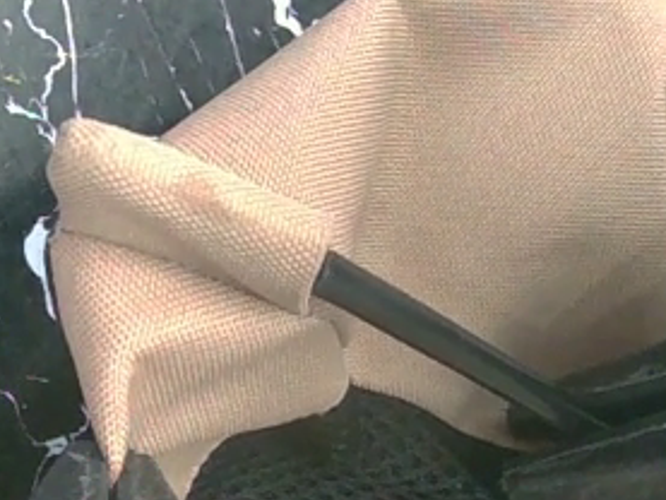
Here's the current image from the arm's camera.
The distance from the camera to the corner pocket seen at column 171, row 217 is 14 cm.
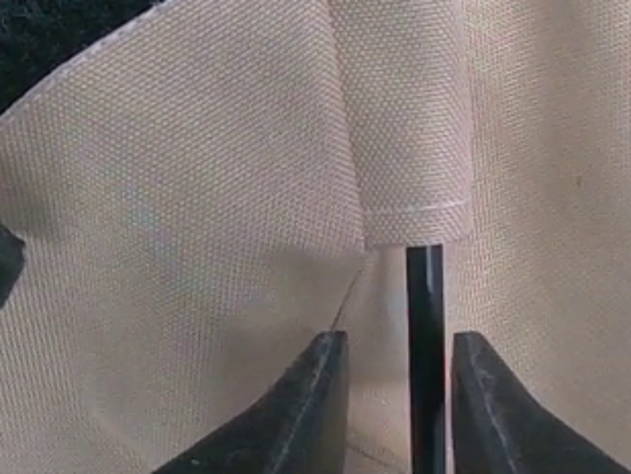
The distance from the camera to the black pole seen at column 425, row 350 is 14 cm.
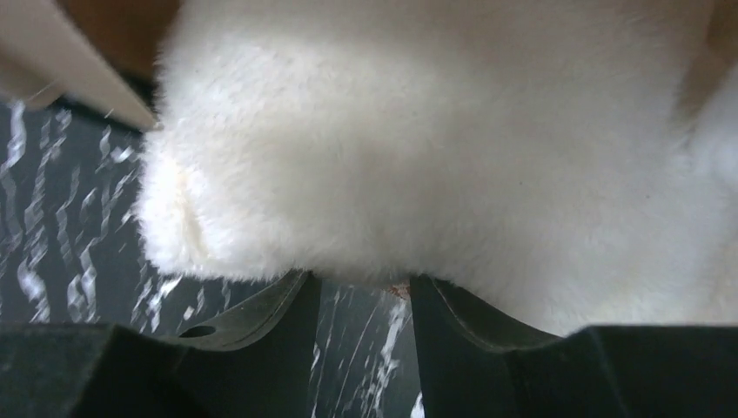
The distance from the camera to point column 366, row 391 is 26 cm.
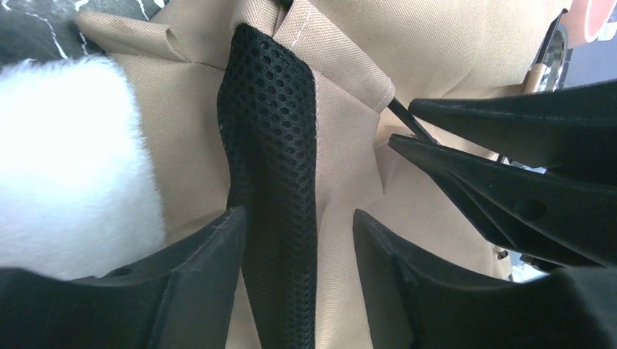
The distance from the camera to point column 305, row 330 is 15 cm.
